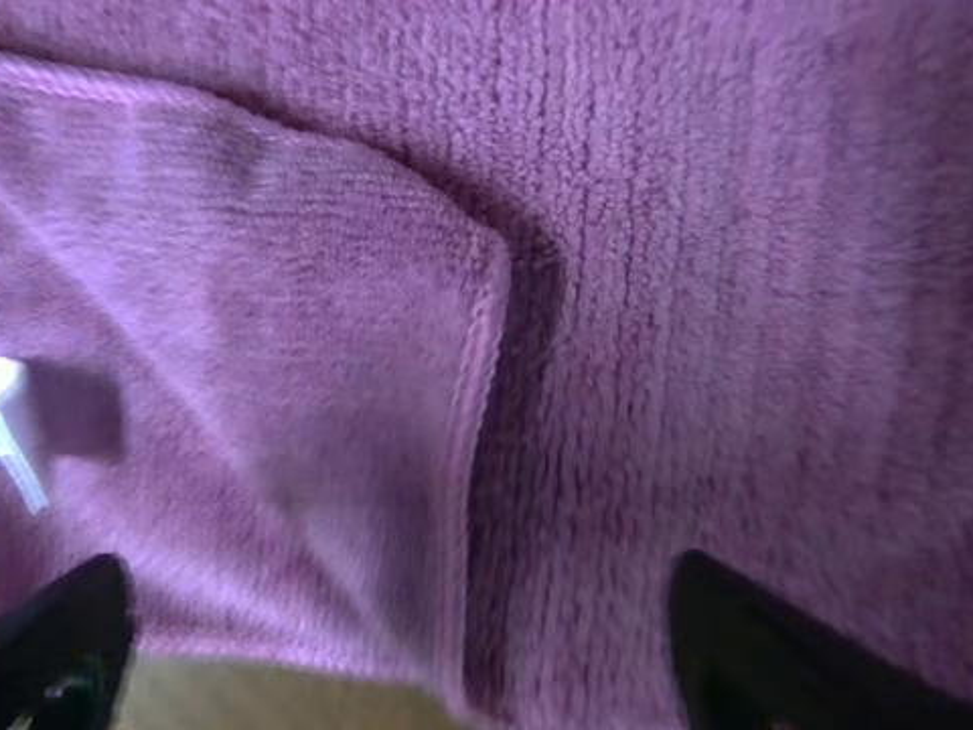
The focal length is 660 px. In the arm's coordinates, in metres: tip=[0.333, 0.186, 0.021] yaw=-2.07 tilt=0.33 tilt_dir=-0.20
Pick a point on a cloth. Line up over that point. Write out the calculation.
Cloth: at (288, 211)
Going straight down, the gripper lands at: (405, 530)
Error right in the image ≈ -0.022 m
Error up in the image ≈ 0.059 m
Image right, in the arm's axes = (cos(yaw), sin(yaw)) = (cos(-2.07), sin(-2.07)) = (-0.479, -0.878)
Image up, in the arm's axes = (-sin(yaw), cos(yaw)) = (0.878, -0.479)
Move = error right × image right + error up × image up = -0.022 × (-0.479, -0.878) + 0.059 × (0.878, -0.479) = (0.062, -0.009) m
New position = tip + move = (0.333, 0.186) + (0.062, -0.009) = (0.395, 0.177) m
Length of the move = √(0.062² + (-0.009)²) = 0.063 m
Lined up already (within 0.02 m)? 0.063 ≥ 0.02, so no
